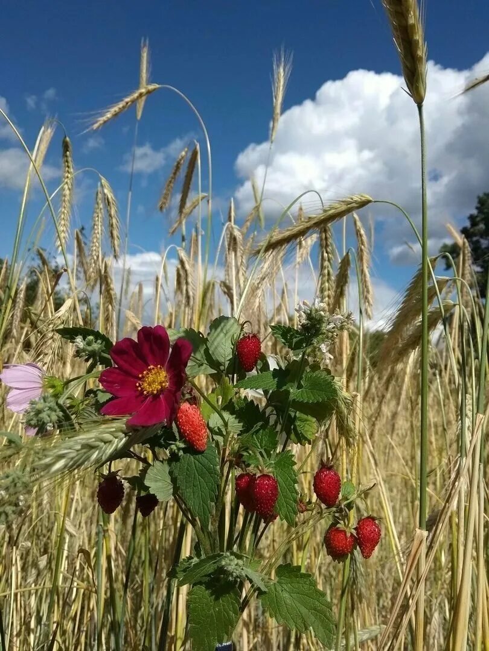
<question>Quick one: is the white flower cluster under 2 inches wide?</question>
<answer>yes</answer>
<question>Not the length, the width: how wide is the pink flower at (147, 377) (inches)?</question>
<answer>Around 1.8 inches across.</answer>
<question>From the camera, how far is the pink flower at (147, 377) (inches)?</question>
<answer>I'd say 12.0 inches.</answer>
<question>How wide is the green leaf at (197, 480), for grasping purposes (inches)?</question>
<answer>It's about 0.8 inches across.</answer>
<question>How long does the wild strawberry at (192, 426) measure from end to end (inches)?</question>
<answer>Maybe 0.9 inches.</answer>
